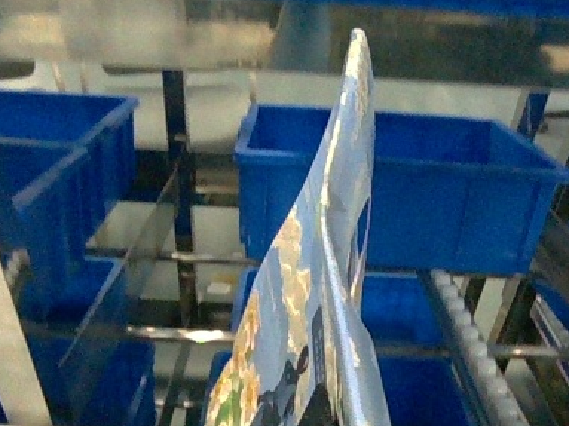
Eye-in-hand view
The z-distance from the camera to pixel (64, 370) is 53 cm.
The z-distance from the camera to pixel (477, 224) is 86 cm.
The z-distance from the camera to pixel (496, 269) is 89 cm.
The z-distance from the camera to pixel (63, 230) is 74 cm.
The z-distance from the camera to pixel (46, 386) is 46 cm.
